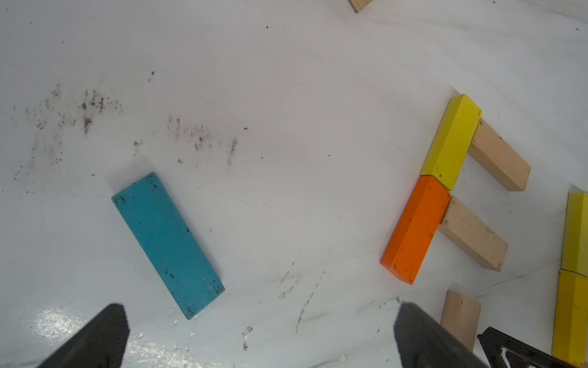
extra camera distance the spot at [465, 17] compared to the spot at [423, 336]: 0.231 m.
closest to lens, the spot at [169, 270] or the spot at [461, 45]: The spot at [169, 270].
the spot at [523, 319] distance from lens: 0.347 m.
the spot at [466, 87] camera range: 0.319 m.
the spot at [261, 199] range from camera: 0.220 m.
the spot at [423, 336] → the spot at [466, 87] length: 0.305 m.
